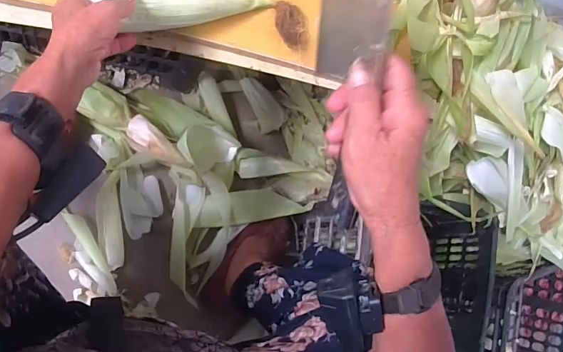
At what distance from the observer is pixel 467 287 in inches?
28.80

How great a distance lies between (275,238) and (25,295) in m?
0.466

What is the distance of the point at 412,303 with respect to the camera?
31.6 centimetres

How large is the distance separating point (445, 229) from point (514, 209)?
175mm

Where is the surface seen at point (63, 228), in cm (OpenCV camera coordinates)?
(-35.6, 9.2, 66.0)

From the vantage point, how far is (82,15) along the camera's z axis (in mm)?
305

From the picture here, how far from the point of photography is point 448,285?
77.0 centimetres

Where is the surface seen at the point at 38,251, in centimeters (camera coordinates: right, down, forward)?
(-40.1, 13.5, 64.8)

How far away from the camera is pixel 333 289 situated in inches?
12.77

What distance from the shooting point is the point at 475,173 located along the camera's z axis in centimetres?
67.9

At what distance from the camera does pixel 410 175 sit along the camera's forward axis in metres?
0.298

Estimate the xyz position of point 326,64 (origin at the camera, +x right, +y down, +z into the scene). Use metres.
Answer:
(0.040, -0.094, 0.370)

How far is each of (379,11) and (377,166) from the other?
0.374 ft

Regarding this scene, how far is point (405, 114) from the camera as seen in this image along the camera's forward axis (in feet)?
0.967

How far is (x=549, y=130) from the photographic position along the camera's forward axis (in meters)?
0.617

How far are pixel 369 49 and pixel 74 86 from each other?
0.225 meters
